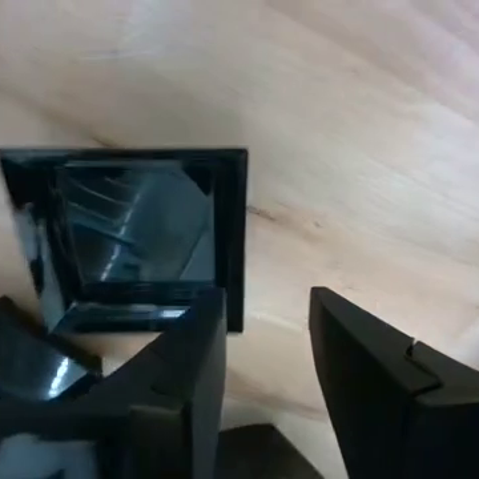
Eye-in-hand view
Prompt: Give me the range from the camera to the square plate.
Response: 12.9 centimetres

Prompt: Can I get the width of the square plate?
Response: 6.8 centimetres

